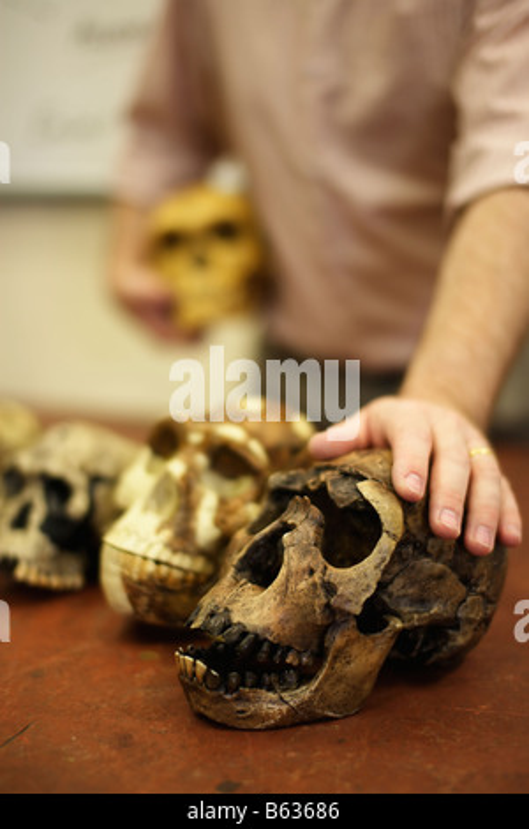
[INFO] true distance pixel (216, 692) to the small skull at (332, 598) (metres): 0.075
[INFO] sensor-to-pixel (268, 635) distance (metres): 0.624
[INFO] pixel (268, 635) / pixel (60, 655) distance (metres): 0.158
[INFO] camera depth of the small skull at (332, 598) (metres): 0.633
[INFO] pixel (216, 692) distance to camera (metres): 0.627
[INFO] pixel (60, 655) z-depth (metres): 0.722
